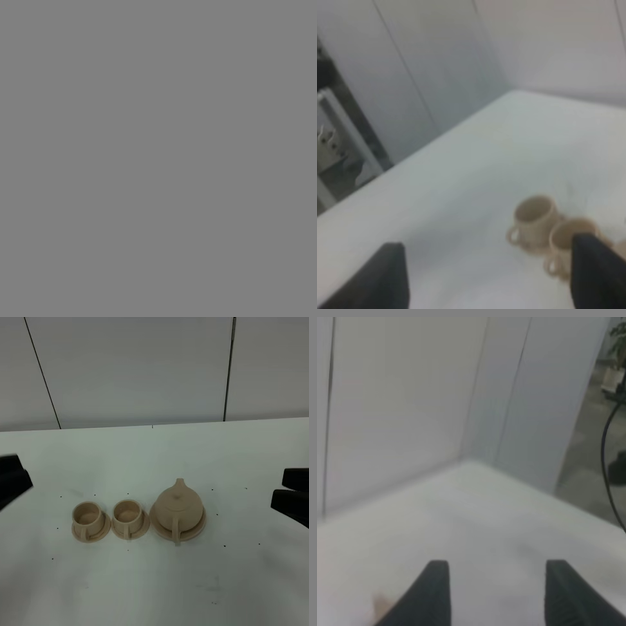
Input: The point at x=371, y=448 is how far from the point at x=546, y=338? Measure in centimeters. No need to be exact. Write numbers in words.
Output: forty-four centimetres
Input: Is the distance from the camera to the point at x=546, y=338 smaller than the distance from the camera to the point at x=585, y=491?
Output: yes
Input: Estimate how far the point at x=580, y=452 lies from the point at x=512, y=360 in the physical scene. Measure in centimeters. No need to be exact. Write numbers in words.
Output: one hundred thirty-four centimetres
Input: The point at x=580, y=452 — depth? Measure in centimeters. No need to be exact. Write numbers in words.
Output: one hundred eighty-six centimetres
Input: Which has more distance from the camera: the point at x=395, y=466 or the point at x=512, y=360?
Output: the point at x=512, y=360
Input: Between the point at x=439, y=343 and the point at x=395, y=466, what's the distance? Measure in centimeters. No need to be exact. Write numbers in words.
Output: twenty centimetres
Input: How far is the point at x=439, y=343 from me, looking through this camera? Measure in centimeters. No need to be exact. Write numbers in words.
Output: forty-eight centimetres
